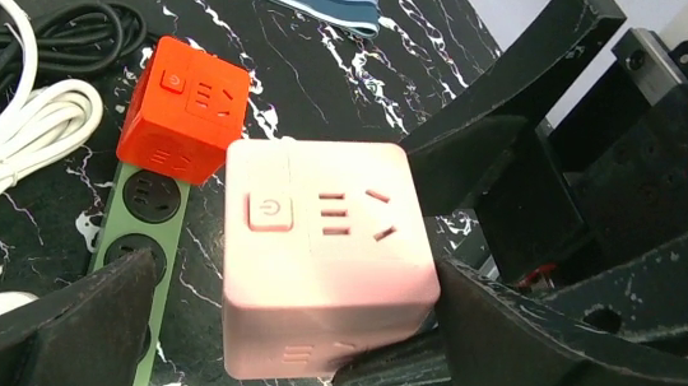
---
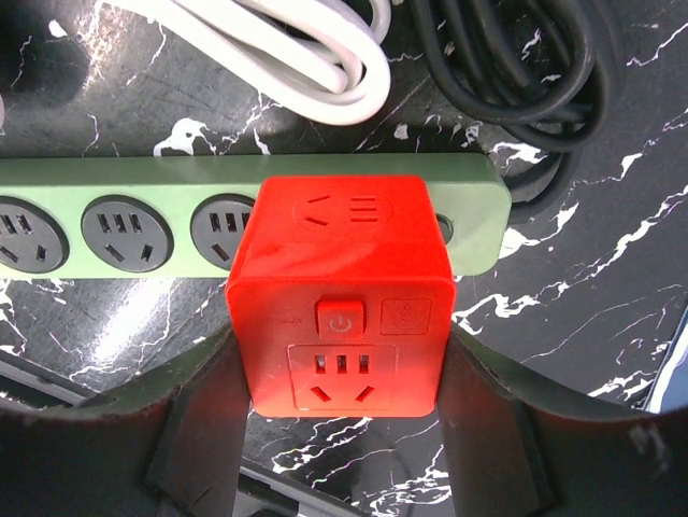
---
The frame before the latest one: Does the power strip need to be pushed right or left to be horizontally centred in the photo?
Right.
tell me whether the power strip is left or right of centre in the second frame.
Left.
